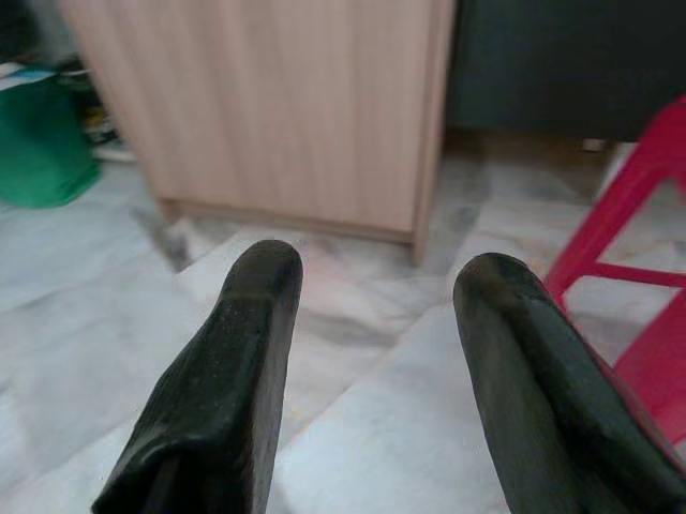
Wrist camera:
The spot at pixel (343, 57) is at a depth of 58.7 centimeters.
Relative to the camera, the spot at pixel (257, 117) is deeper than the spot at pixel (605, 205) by 15.0 centimeters.
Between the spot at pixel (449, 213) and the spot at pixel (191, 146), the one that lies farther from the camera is the spot at pixel (449, 213).
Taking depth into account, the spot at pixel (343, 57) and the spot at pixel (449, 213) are 47.2 centimeters apart.
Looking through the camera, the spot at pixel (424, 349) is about 72.7 centimeters away.
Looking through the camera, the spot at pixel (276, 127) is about 70.3 centimeters away.
